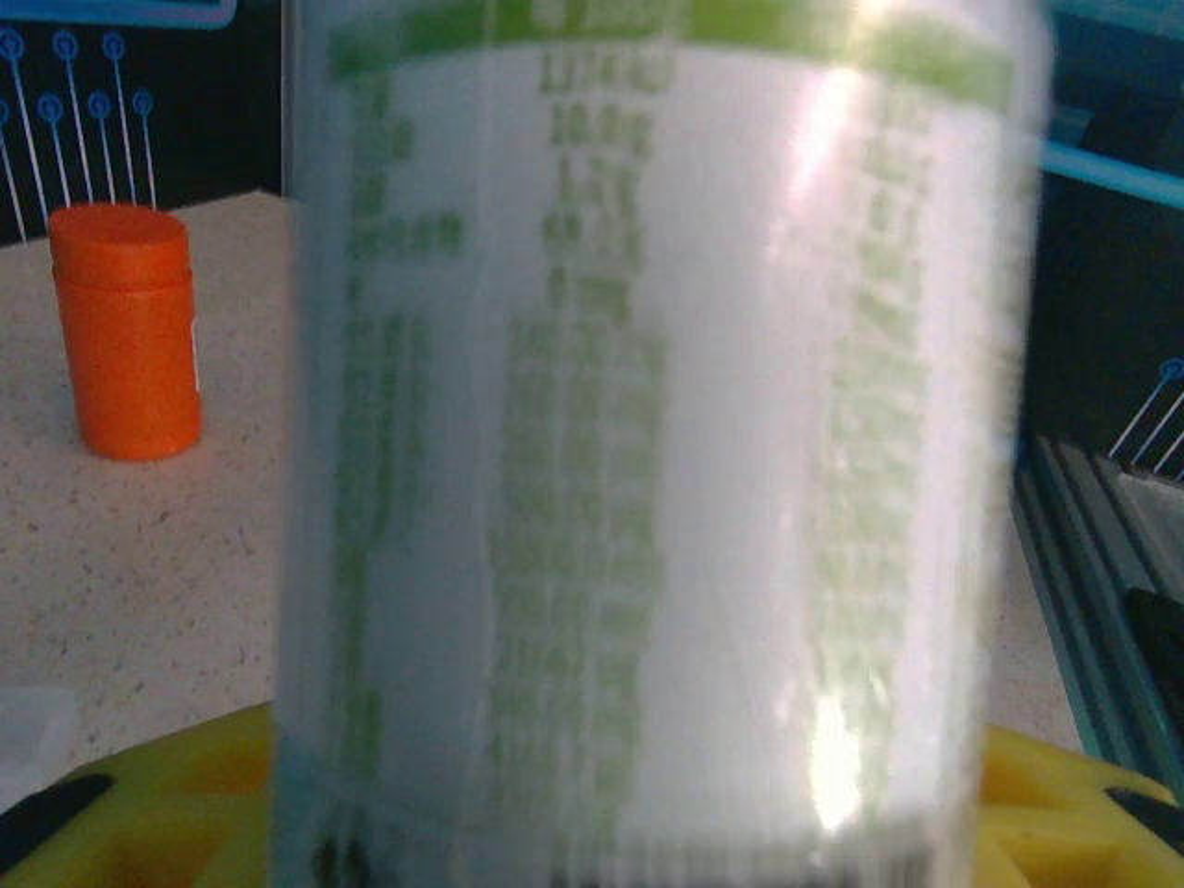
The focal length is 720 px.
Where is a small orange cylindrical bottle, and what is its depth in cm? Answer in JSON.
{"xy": [121, 254], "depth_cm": 29.0}
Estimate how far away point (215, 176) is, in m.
0.640
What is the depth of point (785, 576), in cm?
4.4
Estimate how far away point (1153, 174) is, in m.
0.509
